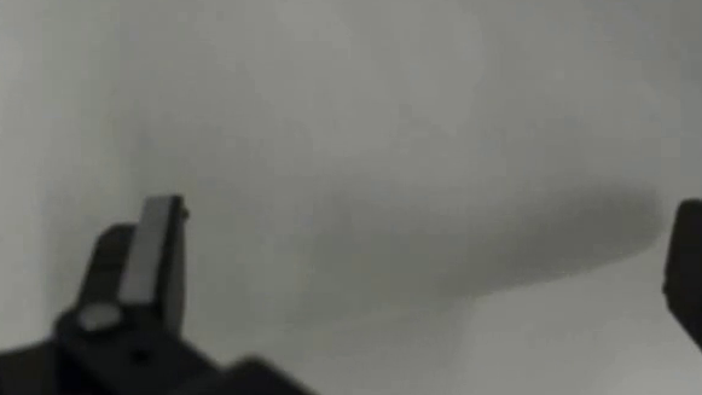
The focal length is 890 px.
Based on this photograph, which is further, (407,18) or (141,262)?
(407,18)

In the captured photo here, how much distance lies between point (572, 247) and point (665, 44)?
5.0 cm

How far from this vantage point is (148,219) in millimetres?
144

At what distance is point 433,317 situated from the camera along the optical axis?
21.8cm

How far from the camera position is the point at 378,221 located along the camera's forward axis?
207 mm

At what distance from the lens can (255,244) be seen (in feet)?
0.686

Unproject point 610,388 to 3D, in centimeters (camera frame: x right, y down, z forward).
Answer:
(6.1, 4.5, 22.4)

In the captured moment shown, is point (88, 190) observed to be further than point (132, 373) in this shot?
Yes

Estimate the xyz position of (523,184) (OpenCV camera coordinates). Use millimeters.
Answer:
(38, -3, 204)

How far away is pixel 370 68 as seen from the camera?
0.193 meters

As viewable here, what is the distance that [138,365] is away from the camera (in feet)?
0.350

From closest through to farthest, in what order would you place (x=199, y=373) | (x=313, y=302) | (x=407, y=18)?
(x=199, y=373) < (x=407, y=18) < (x=313, y=302)

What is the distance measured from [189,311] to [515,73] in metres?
0.096

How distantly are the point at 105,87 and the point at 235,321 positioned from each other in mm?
66

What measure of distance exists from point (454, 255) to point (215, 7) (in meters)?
0.079

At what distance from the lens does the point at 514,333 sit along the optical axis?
21.9 cm

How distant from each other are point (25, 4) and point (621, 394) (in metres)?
0.167

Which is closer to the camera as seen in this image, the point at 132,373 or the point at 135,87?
the point at 132,373

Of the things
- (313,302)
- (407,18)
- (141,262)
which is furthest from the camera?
(313,302)

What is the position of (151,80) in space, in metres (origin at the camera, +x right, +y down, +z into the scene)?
(-0.045, -0.026, 0.194)

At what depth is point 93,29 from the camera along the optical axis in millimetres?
189

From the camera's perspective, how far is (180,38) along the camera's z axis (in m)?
0.190

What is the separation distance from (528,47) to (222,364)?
106 millimetres
